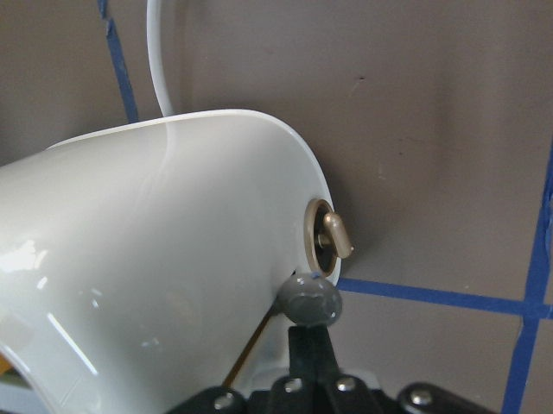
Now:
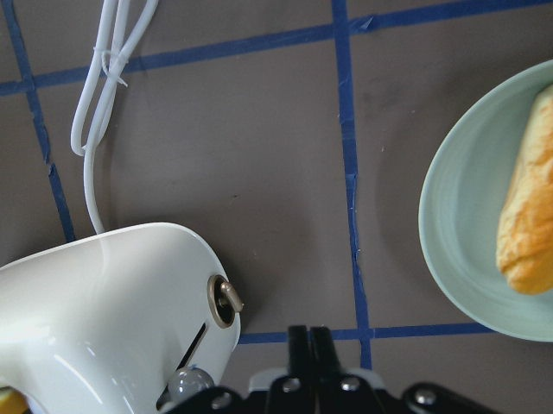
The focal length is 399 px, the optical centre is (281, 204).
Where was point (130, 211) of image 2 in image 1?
[208, 93]
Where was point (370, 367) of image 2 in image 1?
[529, 357]
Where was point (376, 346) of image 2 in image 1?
[547, 330]
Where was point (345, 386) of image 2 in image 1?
on the gripper
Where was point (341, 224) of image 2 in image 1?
[540, 139]
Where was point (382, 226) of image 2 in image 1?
out of view
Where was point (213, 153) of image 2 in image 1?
[336, 1]
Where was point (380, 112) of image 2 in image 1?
out of view
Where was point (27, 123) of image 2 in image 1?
out of view
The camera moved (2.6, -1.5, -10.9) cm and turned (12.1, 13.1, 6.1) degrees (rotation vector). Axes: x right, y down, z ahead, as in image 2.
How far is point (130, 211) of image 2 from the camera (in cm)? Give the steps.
Same point in image 1: (208, 93)
Lens distortion: small
With the camera's turn undone = (208, 93) rotated by (-12.1, -13.1, -6.1) degrees = (104, 189)
Shift in x = 104 − 130 = -26 px
Pixels from centre = 104 − 281 = -177 px
Depth = (focal length × move right − pixels from centre × move ahead) ÷ shift = (399 × 2.6 − (-177) × (-10.9)) ÷ (-26) = (1037.4 − 1929.3) ÷ (-26) = -891.9 ÷ (-26) = 34.3 cm
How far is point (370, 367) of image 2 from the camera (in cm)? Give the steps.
Same point in image 1: (529, 357)
Lens distortion: small
With the camera's turn undone = (529, 357) rotated by (-12.1, -13.1, -6.1) degrees = (452, 415)
Shift in x = 452 − 370 = 82 px
Pixels from centre = 452 − 281 = 171 px
Depth = (focal length × move right − pixels from centre × move ahead) ÷ shift = (399 × 2.6 − 171 × (-10.9)) ÷ 82 = (1037.4 − (-1863.9)) ÷ 82 = 2901.3 ÷ 82 = 35.4 cm
